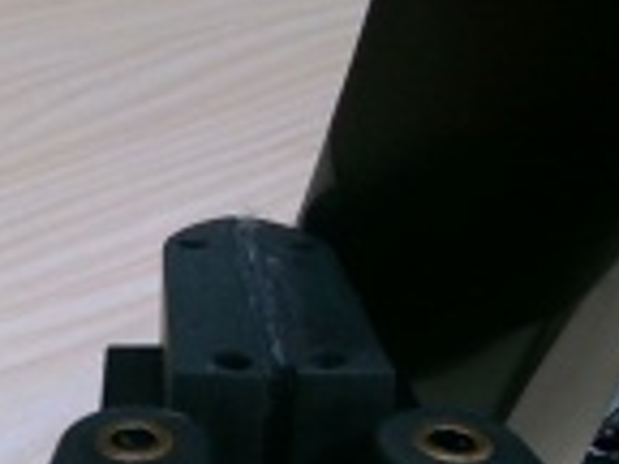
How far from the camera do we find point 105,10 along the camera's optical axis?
0.396 meters

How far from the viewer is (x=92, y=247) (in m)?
0.298

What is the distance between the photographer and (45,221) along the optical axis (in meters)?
0.301

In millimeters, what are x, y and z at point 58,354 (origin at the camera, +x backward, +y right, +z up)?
(-265, -74, -36)

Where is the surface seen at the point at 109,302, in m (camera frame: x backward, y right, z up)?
(-0.283, -0.062, -0.022)

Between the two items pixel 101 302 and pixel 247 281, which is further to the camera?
pixel 101 302

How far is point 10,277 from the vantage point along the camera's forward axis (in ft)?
0.918

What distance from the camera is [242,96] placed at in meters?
0.378

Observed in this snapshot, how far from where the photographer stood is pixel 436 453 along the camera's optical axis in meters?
0.077

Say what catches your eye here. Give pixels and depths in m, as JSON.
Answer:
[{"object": "raised lid", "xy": [603, 66], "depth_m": 0.085}]

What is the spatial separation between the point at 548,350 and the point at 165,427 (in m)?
0.045

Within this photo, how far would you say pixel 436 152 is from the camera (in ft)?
0.339

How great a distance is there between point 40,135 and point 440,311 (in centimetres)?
24.8

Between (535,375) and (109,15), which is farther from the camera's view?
(109,15)

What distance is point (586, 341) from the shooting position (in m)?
0.108

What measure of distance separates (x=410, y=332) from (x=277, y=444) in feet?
0.123

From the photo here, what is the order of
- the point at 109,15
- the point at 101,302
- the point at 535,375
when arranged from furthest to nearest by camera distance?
the point at 109,15 → the point at 101,302 → the point at 535,375

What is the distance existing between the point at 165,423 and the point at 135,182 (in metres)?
0.255
